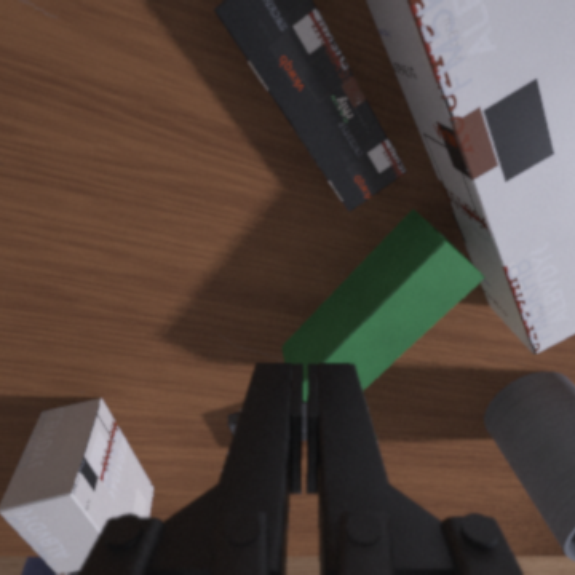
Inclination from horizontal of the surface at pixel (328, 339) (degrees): 90 deg
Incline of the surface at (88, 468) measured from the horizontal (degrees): 89 deg
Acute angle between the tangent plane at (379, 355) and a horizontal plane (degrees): 0 deg
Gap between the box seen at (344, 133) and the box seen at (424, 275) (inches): 1.0 inches
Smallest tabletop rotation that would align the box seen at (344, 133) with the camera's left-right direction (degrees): 55 deg
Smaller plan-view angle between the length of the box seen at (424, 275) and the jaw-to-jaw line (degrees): 50 deg
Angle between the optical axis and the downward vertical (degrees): 32 deg
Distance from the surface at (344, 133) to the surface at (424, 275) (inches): 2.7 inches
